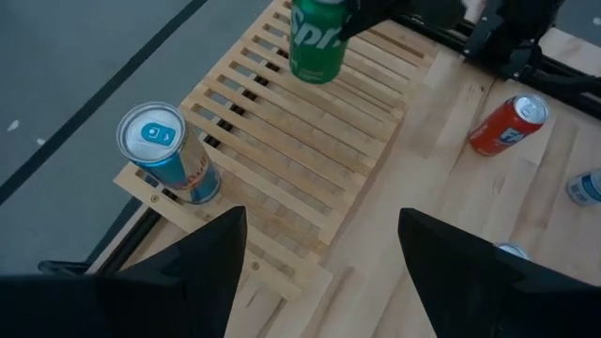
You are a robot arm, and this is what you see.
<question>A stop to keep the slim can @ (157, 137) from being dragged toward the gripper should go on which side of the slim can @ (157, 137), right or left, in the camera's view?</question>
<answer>Right.</answer>
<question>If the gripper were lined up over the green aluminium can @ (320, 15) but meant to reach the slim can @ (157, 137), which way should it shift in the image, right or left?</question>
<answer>Left.</answer>
